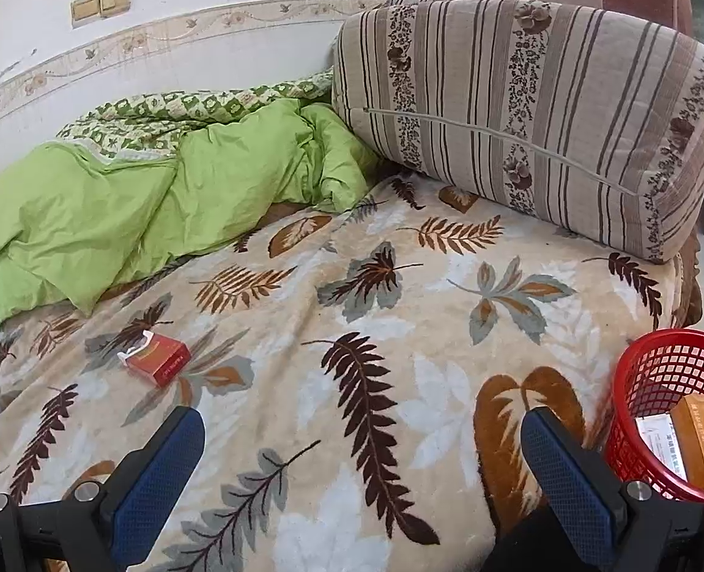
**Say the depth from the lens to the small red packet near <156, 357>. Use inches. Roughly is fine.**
roughly 15 inches

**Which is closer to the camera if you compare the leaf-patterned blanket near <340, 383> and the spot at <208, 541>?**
the spot at <208, 541>

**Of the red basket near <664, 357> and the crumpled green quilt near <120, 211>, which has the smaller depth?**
the red basket

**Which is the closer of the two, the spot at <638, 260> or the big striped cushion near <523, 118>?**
the spot at <638, 260>

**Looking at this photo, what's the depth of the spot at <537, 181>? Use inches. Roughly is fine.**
roughly 20 inches

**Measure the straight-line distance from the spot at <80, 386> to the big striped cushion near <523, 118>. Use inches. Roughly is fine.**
roughly 28 inches

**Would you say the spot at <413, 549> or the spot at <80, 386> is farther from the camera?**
the spot at <80, 386>

